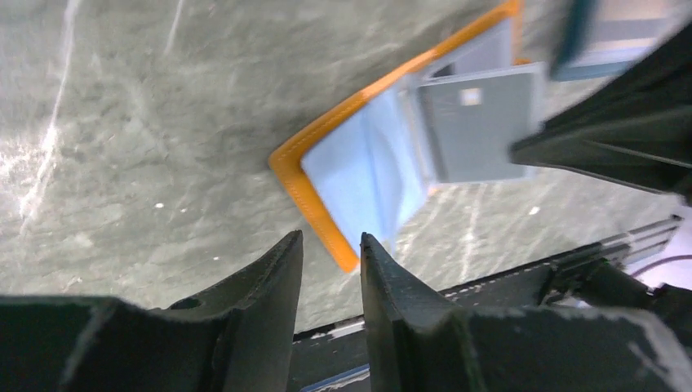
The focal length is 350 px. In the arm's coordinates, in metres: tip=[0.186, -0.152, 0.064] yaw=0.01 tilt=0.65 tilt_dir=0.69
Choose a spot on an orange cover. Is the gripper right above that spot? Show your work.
Orange cover: pixel (284, 159)
Where the gripper would land: (283, 188)
Offset right in the image: about 0.002 m
Offset up in the image: about 0.016 m
Image right, in the arm's axes = (cos(yaw), sin(yaw)) = (cos(0.01), sin(0.01)) = (1.000, 0.010)
Image up, in the arm's axes = (-sin(yaw), cos(yaw)) = (-0.010, 1.000)
Move = offset right * image right + offset up * image up = 0.002 * (1.000, 0.010) + 0.016 * (-0.010, 1.000) = (0.002, 0.016) m
Target = tip + move = (0.186, -0.152) + (0.002, 0.016) = (0.188, -0.136) m
Distance to move = sqrt(0.002^2 + 0.016^2) = 0.016 m
Lined up (within 0.02 m)? 0.016 < 0.02, so yes
